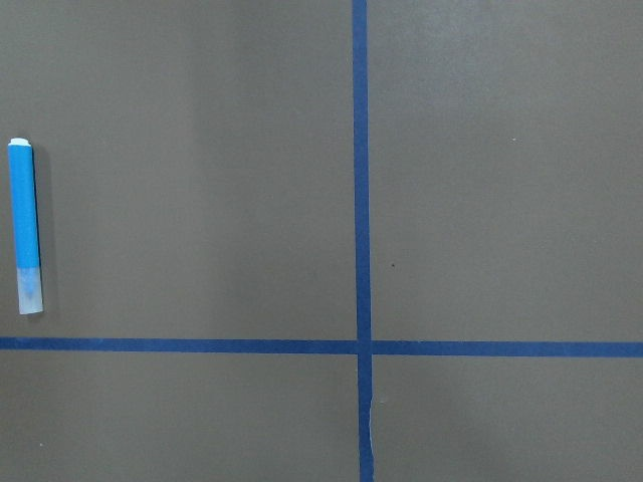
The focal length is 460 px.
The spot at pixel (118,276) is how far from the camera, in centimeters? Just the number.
35.4
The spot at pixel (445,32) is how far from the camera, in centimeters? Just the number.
31.5
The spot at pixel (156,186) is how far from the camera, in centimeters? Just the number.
34.7
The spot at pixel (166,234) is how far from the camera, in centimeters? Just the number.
34.7
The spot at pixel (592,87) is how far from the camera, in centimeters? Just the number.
30.2
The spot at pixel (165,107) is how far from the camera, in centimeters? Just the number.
34.5
